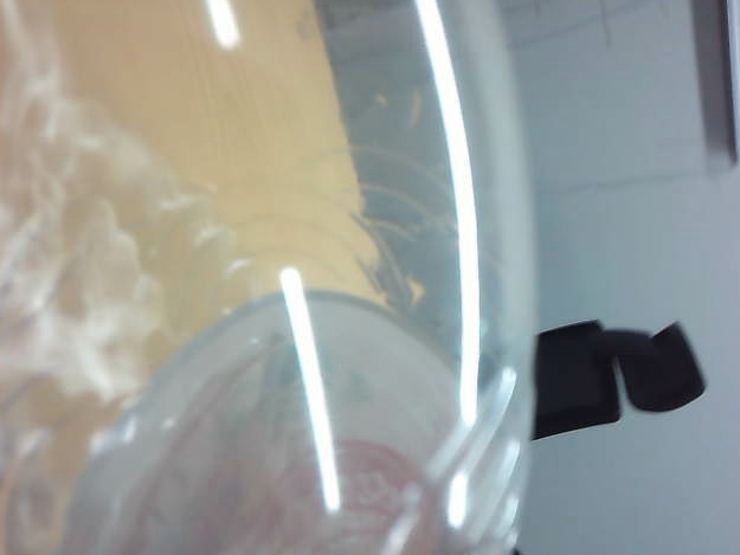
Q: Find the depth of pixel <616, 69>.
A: 1.42 metres
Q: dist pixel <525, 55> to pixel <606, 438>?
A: 1.23 metres
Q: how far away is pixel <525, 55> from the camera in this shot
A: 1.47 metres
